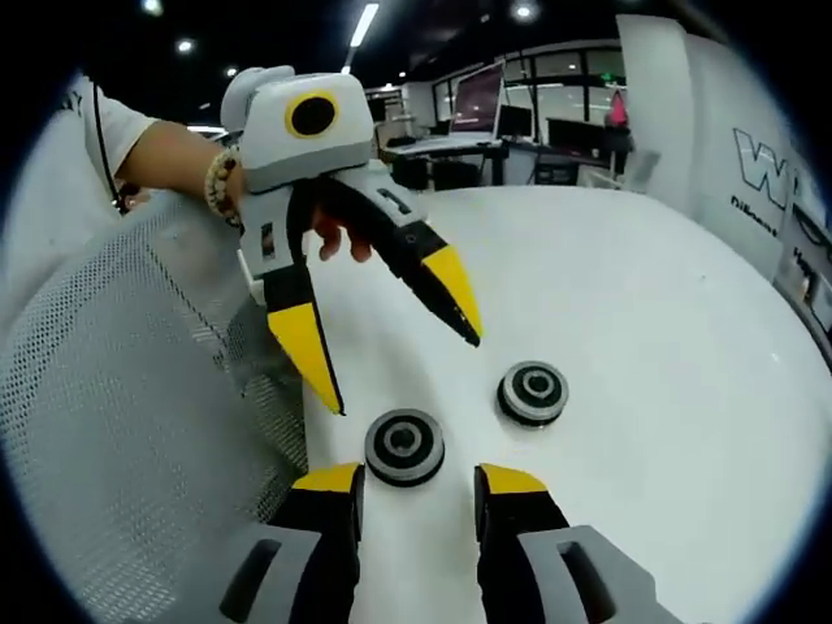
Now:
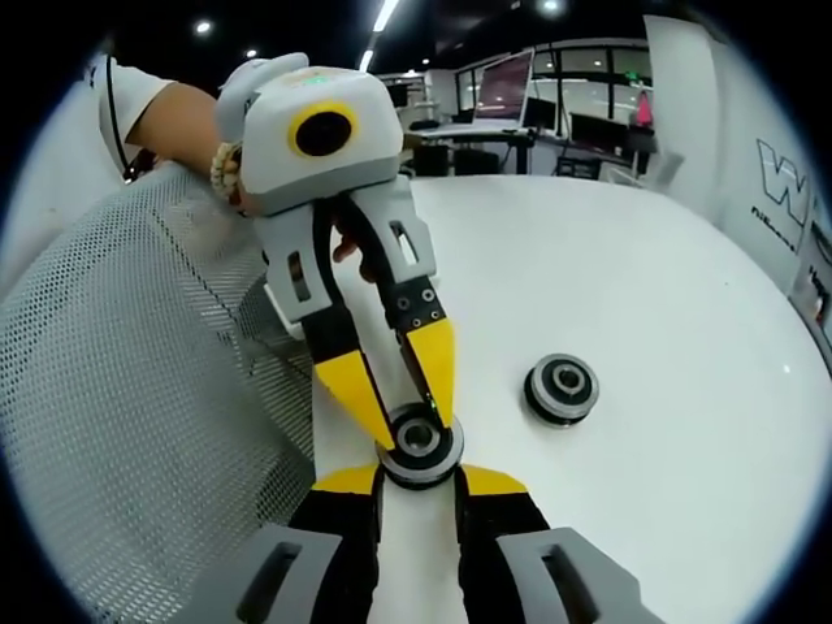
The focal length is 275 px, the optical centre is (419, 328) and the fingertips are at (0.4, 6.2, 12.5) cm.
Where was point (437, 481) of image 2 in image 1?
[420, 478]
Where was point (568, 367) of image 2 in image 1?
[537, 373]
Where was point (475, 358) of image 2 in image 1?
[450, 368]
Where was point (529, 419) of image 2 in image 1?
[503, 422]
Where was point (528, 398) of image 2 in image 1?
[501, 404]
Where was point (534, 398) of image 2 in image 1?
[506, 403]
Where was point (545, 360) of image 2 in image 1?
[515, 368]
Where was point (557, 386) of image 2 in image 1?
[527, 391]
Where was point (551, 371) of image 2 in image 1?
[521, 377]
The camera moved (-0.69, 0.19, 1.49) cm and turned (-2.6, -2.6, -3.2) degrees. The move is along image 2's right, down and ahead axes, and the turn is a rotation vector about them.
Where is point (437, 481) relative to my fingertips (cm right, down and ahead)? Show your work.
Match in image 1: (420, 478)
Lens distortion: too large to triangulate
Depth ≈ 11.4 cm
Right of the camera ≈ 0.8 cm
Down from the camera ≈ 7.1 cm
From the fingertips = (right, down, depth) - fingertips = (0.8, 7.1, 11.4) - (0.4, 6.2, 12.5) = (0.4, 0.9, -1.1) cm
Would closing now pinch that exact spot? yes
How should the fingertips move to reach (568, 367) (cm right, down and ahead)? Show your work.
Match in image 1: (537, 373)
Lens distortion: too large to triangulate
Depth ≈ 13.9 cm
Right of the camera ≈ 8.5 cm
Down from the camera ≈ 2.2 cm
From the fingertips = (right, down, depth) - fingertips = (8.5, 2.2, 13.9) - (0.4, 6.2, 12.5) = (8.1, -4.0, 1.4) cm
Would closing now pinch that exact spot? no
